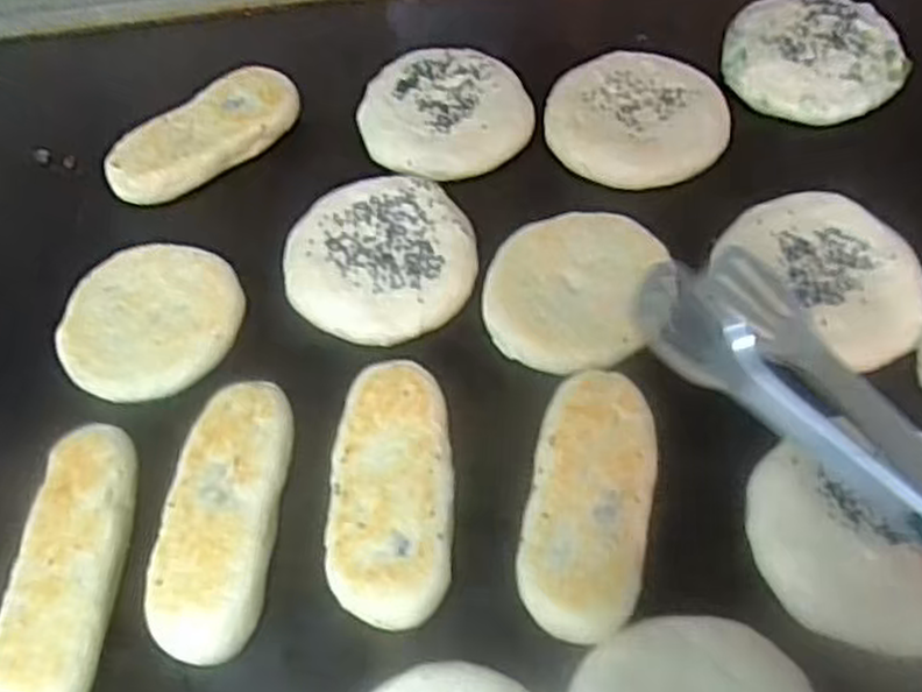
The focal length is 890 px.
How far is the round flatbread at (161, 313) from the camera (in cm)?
55.8
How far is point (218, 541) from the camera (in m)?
0.46
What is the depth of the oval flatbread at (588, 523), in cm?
46.4
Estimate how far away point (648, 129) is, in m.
0.62
